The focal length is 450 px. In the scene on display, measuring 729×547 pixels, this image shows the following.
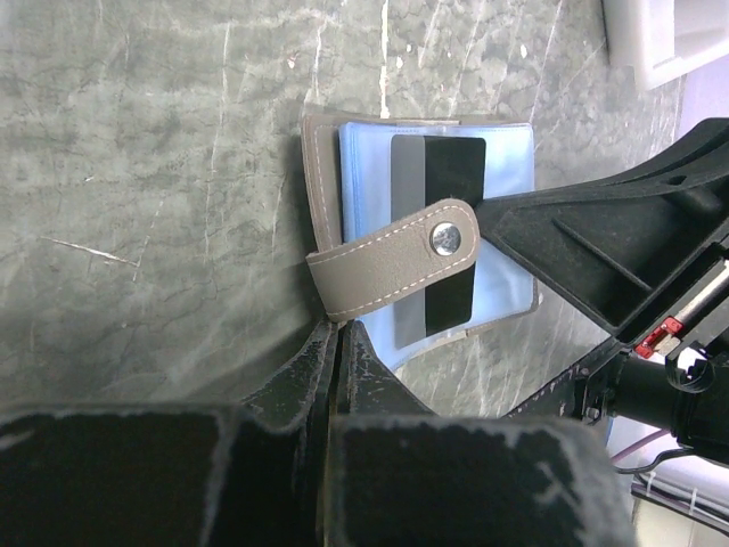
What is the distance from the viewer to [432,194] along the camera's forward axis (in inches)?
7.02

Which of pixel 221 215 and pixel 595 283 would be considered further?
pixel 595 283

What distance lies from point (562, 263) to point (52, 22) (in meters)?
0.19

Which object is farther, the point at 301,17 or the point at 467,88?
the point at 467,88

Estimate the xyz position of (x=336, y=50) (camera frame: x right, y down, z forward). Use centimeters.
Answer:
(-0.9, -7.7, 15.1)

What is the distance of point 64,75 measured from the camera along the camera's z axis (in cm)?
9.7

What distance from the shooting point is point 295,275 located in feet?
0.50

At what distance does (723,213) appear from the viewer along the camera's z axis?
0.17m

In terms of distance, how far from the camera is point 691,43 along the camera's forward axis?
325mm

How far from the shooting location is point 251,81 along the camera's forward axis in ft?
0.43

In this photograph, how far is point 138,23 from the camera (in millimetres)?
106

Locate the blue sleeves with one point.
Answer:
[365, 171]

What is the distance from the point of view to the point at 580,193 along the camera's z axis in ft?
0.61

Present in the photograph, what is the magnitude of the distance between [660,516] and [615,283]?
0.76m

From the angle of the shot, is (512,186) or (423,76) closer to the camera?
(423,76)

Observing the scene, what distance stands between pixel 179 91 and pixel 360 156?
5.5 cm

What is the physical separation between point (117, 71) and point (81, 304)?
5.6 cm

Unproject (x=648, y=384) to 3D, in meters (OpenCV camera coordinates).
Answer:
(0.272, 0.103, 0.421)
